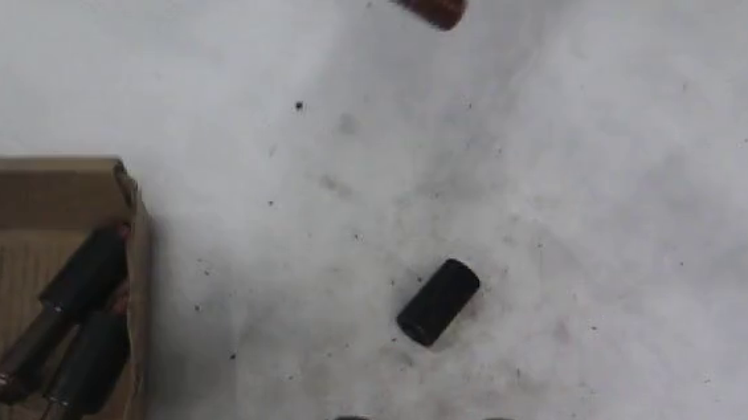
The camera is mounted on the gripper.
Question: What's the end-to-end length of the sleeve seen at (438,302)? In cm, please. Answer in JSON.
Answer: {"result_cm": 3.3}

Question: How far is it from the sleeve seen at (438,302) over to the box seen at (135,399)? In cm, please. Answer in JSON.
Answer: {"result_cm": 10.3}

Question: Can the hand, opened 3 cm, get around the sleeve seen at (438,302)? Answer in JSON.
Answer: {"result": true}

